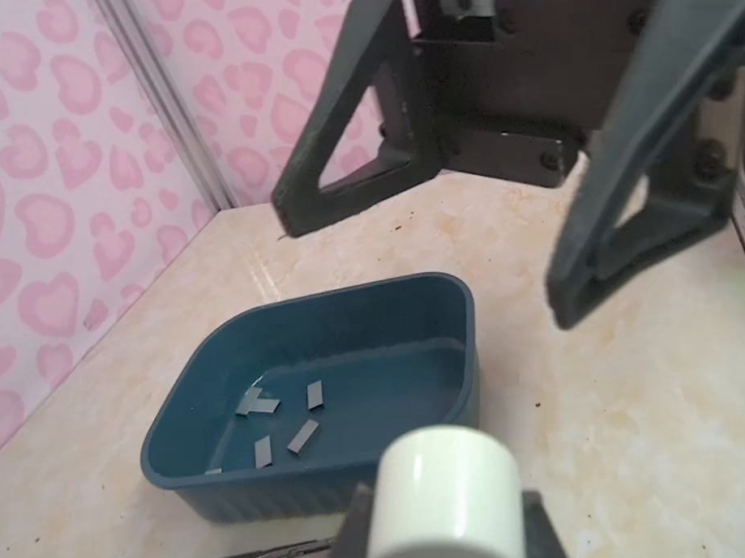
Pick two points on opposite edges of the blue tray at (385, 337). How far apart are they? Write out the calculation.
True size: about 17.5 cm
Edges: (290, 301), (332, 512)
Apparent size = sqrt((332 - 290)^2 + (512 - 301)^2) = 215 px
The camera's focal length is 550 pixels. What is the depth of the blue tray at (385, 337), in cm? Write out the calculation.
Depth = focal length * true size / apparent size = 550 * 17.5 / 215 = 44.8 cm
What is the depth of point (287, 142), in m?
0.85
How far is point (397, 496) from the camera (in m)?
0.07
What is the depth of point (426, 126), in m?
0.20
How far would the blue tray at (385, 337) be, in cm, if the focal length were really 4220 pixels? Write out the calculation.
Depth = focal length * true size / apparent size = 4220 * 17.5 / 215 = 343.5 cm
